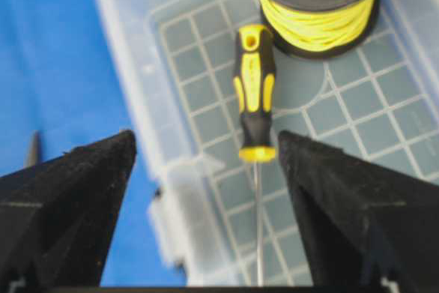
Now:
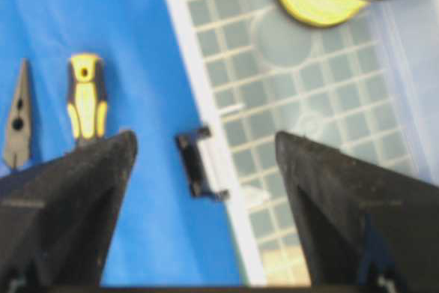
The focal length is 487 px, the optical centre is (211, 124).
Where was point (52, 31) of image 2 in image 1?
[60, 104]
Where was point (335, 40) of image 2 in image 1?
[354, 66]
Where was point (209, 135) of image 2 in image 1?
[159, 198]
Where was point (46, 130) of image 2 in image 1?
hidden
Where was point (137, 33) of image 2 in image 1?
hidden
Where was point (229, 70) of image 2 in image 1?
[231, 119]
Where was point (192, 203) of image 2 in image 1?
hidden
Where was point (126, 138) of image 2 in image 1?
on the gripper
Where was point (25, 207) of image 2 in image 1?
on the gripper
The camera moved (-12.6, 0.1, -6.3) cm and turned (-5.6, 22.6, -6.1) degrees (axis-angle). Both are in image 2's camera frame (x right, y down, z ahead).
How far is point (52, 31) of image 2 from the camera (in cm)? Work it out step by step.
Same point in image 1: (60, 104)
Lens distortion: small
With the camera's turn undone = (60, 104) rotated by (5.6, -22.6, 6.1) degrees = (-192, 12)
Shift in x = -192 - 52 = -244 px
Pixels from centre = -192 - 211 = -403 px
Depth = (focal length * move right - pixels from centre * move ahead) / shift = (487 * (-12.6) - (-403) * (-6.3)) / (-244) = (-6136.2 - 2538.9) / (-244) = -8675.1 / (-244) = 35.6 cm
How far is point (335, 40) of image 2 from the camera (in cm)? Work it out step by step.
Same point in image 1: (354, 66)
Lens distortion: small
With the camera's turn undone = (354, 66) rotated by (5.6, -22.6, 6.1) degrees = (166, 25)
Shift in x = 166 - 335 = -169 px
Pixels from centre = 166 - 211 = -45 px
Depth = (focal length * move right - pixels from centre * move ahead) / shift = (487 * (-12.6) - (-45) * (-6.3)) / (-169) = (-6136.2 - 283.5) / (-169) = -6419.7 / (-169) = 38.0 cm
